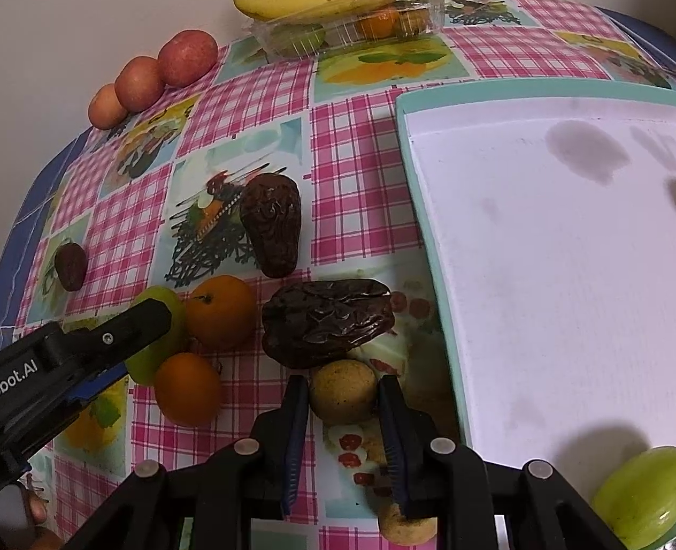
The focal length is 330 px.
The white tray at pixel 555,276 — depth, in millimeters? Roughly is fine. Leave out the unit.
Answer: 123
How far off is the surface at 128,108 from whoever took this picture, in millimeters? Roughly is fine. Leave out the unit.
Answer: 335
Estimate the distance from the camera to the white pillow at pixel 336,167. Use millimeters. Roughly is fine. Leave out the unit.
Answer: No white pillow in this image.
